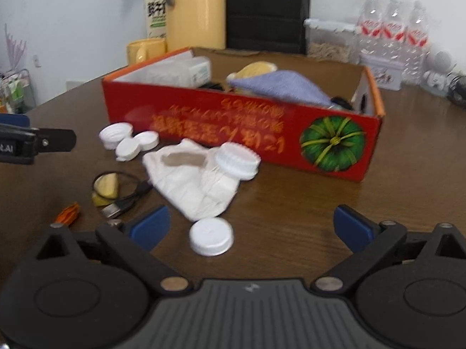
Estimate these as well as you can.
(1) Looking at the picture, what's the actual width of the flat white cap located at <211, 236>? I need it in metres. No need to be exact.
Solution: 0.03
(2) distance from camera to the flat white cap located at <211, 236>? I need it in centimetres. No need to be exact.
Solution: 17
